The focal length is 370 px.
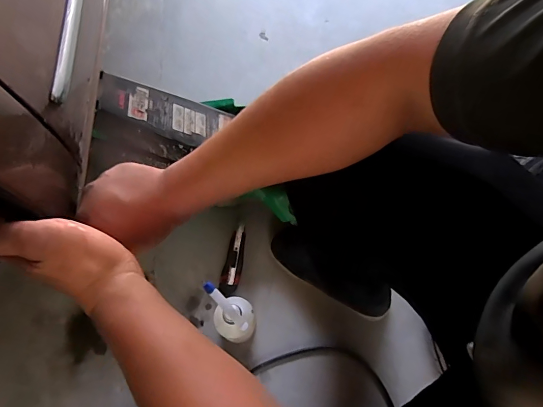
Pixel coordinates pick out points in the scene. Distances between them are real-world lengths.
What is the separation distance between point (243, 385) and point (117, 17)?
47.06 inches

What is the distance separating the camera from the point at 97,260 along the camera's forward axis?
29.8cm

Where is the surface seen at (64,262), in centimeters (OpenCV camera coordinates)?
(-15.5, 4.5, 28.7)

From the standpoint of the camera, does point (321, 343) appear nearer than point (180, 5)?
Yes

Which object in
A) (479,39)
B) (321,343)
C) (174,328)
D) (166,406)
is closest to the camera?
(479,39)

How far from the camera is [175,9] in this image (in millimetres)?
1202

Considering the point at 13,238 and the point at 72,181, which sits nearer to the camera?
the point at 13,238

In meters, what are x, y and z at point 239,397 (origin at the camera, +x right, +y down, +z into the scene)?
(-0.022, 0.134, 0.260)

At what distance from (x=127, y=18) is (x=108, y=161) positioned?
2.253 feet

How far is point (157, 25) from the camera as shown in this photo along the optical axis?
119.9 centimetres

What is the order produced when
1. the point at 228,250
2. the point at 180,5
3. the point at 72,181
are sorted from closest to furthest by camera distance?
the point at 72,181
the point at 228,250
the point at 180,5

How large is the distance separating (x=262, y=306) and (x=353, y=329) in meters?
0.198

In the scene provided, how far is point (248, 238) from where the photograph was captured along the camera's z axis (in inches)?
32.88

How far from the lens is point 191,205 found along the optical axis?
37.7 cm

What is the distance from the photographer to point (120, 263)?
31.1cm

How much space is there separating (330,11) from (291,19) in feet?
0.684

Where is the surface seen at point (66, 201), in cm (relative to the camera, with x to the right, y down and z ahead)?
(-21.6, -0.2, 40.3)

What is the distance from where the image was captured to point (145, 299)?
30.2 centimetres

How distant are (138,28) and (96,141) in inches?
25.94

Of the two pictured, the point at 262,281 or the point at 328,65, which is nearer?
the point at 328,65

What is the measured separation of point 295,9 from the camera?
1.133 meters

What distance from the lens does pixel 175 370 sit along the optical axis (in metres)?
0.266

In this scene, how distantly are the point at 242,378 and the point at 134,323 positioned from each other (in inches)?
3.56
